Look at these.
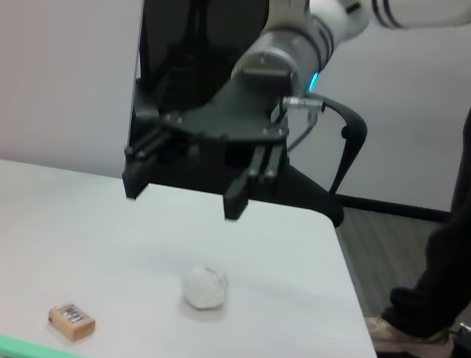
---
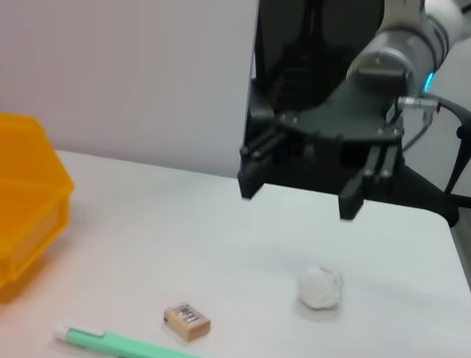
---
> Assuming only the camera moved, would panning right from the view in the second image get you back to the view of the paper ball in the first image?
yes
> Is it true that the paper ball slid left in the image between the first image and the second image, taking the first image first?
no
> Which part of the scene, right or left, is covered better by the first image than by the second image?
right
